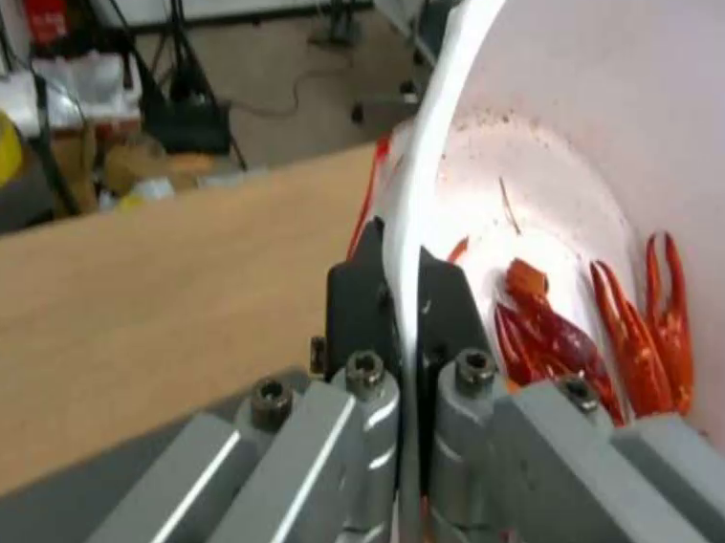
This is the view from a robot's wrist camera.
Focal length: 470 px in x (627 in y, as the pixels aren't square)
- how far away is the surface at column 521, row 10 from the camera in this shot
Tell me briefly.
- 18.3 cm or so.
- What is the direct line distance between the surface at column 648, row 76 and the crayfish shells at column 571, row 341? Tell me briefly.
- Close to 9.8 cm.
- At what distance from the camera does the surface at column 197, row 372 appear? Answer in a sentence.
- That's 46.0 cm.
